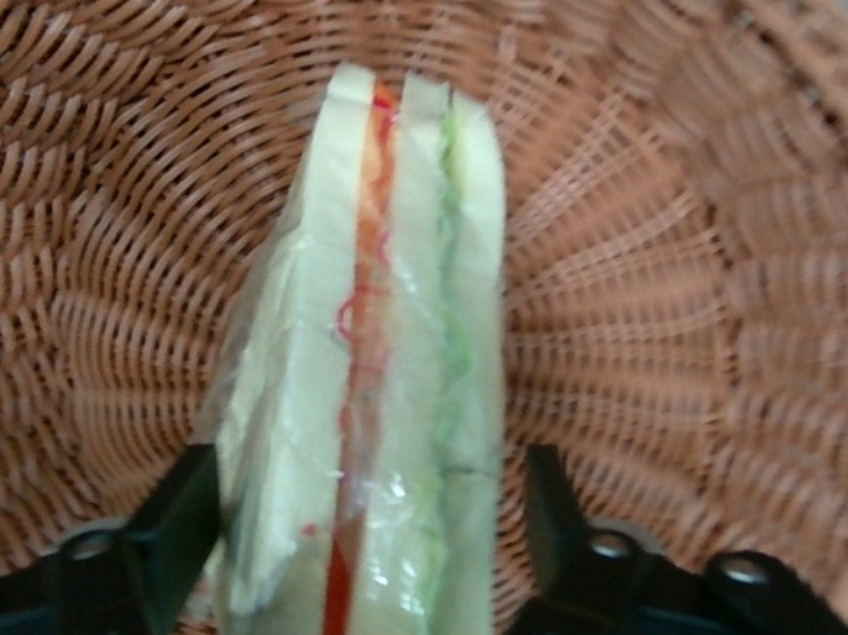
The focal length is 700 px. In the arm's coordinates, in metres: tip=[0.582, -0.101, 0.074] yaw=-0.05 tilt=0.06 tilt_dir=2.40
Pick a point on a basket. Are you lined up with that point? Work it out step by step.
Basket: at (84, 126)
Where the gripper would land: (377, 469)
Gap right in the picture: about -0.092 m
Gap up in the picture: about 0.083 m
Picture right, in the arm's axes = (cos(yaw), sin(yaw)) = (cos(-0.05), sin(-0.05)) = (0.999, -0.050)
Picture up, in the arm's axes = (-sin(yaw), cos(yaw)) = (0.050, 0.999)
Move = gap right * picture right + gap up * picture up = -0.092 * (0.999, -0.050) + 0.083 * (0.050, 0.999) = (-0.088, 0.088) m
Target = tip + move = (0.582, -0.101) + (-0.088, 0.088) = (0.494, -0.013) m
Length of the move = sqrt((-0.088)^2 + 0.088^2) = 0.124 m
Lined up (within 0.02 m)? 0.124 >= 0.02, so no
